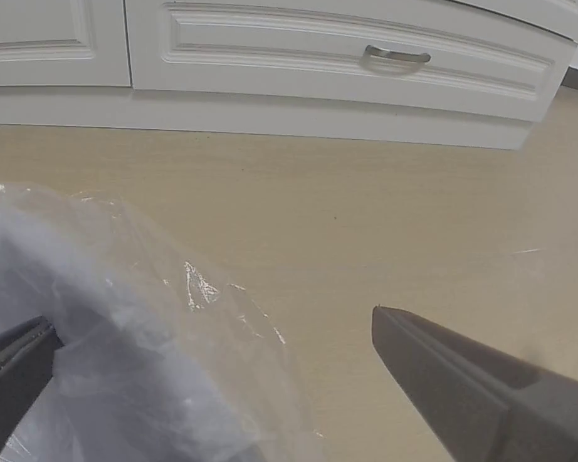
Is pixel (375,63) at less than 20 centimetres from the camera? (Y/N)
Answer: N
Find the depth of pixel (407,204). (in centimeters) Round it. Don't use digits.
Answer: forty-nine centimetres
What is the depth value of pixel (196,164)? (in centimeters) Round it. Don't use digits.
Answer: forty-six centimetres
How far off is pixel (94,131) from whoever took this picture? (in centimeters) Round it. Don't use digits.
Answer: forty-six centimetres
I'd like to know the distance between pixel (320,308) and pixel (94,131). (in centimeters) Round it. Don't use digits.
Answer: forty-five centimetres
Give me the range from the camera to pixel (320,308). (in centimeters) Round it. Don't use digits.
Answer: thirty-five centimetres
